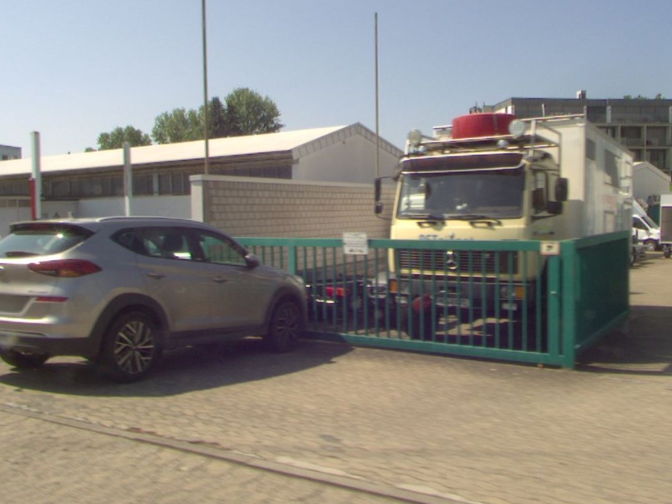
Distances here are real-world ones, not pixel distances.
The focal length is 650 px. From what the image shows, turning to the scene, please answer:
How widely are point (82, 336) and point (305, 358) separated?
323cm

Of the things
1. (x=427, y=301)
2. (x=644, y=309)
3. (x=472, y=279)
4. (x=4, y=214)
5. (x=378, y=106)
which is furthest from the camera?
(x=4, y=214)

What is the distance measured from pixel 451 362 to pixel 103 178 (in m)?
21.6

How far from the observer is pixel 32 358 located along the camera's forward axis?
23.6 ft

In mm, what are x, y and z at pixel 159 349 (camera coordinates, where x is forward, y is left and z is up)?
(6700, 1820, -963)

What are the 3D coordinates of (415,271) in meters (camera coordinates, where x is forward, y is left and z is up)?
(9.28, -1.13, -0.27)

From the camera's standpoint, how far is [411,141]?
31.7ft

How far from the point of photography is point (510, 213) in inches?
344

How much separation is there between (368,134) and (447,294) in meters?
17.5

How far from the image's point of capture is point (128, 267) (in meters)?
6.47

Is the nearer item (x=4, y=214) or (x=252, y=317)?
(x=252, y=317)

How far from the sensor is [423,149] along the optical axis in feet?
32.5

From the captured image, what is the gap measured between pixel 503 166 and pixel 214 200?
16.0 feet

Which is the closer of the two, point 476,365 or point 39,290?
point 39,290

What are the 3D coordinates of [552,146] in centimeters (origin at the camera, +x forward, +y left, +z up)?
(1006, -334, 157)

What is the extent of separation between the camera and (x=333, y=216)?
1442cm

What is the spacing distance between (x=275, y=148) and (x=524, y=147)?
13693 millimetres

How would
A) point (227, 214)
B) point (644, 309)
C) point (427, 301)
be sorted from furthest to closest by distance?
point (644, 309), point (227, 214), point (427, 301)

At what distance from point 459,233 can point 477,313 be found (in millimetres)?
1070

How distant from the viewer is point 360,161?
24.9 meters

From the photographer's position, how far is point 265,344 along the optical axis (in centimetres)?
856

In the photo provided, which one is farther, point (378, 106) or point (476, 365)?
point (378, 106)

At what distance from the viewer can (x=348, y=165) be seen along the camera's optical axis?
24.1 metres
